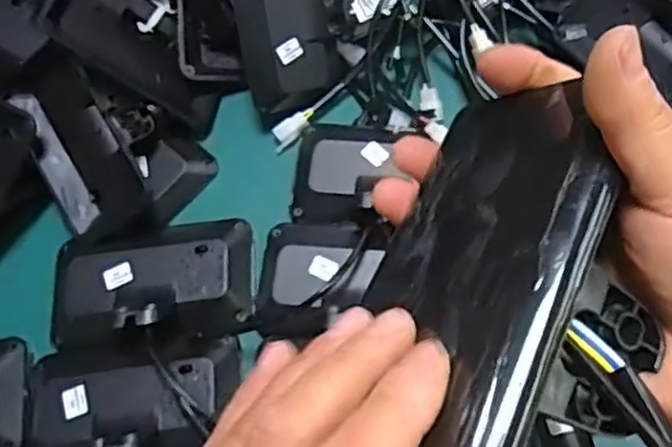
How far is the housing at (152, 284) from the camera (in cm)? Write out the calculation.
Edge pixels: (54, 291), (252, 275)
Real size: about 15.8 cm
Size in pixels = sqrt((252 - 54)^2 + (291 - 275)^2) = 199 px
Focal length: about 730 px
Depth = focal length * real size / size in pixels = 730 * 15.8 / 199 = 58.0 cm
